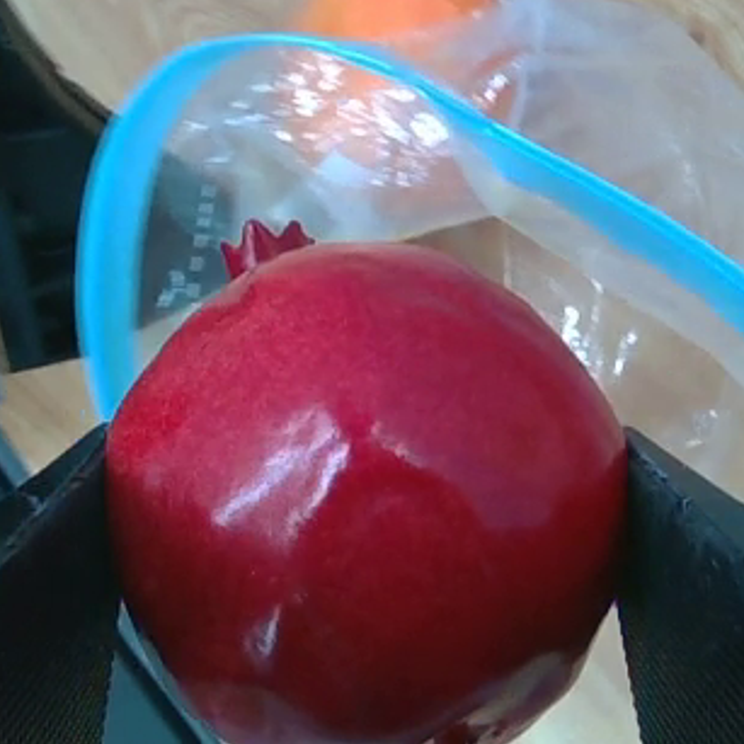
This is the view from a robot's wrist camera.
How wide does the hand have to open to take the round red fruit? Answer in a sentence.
Edge to edge, the round red fruit spans 6.7 centimeters.
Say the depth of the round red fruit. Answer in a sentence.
From the lens, the round red fruit is about 10.5 centimeters away.
